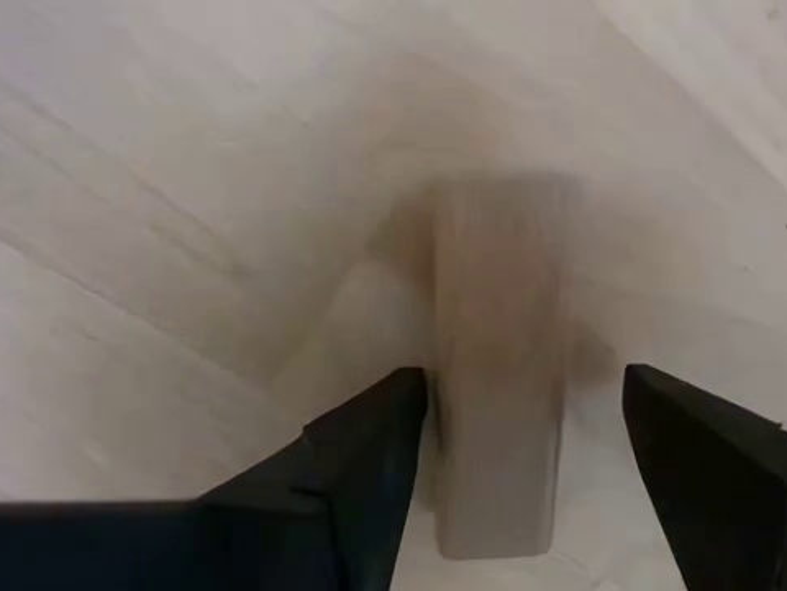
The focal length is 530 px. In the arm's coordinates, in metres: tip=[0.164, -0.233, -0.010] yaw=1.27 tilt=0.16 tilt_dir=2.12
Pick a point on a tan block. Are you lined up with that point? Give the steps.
Tan block: at (495, 361)
Going straight down, the gripper lands at: (521, 387)
Offset right in the image ~ -0.006 m
Offset up in the image ~ 0.008 m
Image right, in the arm's axes = (cos(yaw), sin(yaw)) = (cos(1.27), sin(1.27)) = (0.296, 0.955)
Image up, in the arm's axes = (-sin(yaw), cos(yaw)) = (-0.955, 0.296)
Move = offset right * image right + offset up * image up = -0.006 * (0.296, 0.955) + 0.008 * (-0.955, 0.296) = (-0.009, -0.003) m
Target = tip + move = (0.164, -0.233) + (-0.009, -0.003) = (0.155, -0.236) m
Distance to move = sqrt((-0.009)**2 + (-0.003)**2) = 0.009 m
Lined up (within 0.02 m)? 0.009 < 0.02, so yes
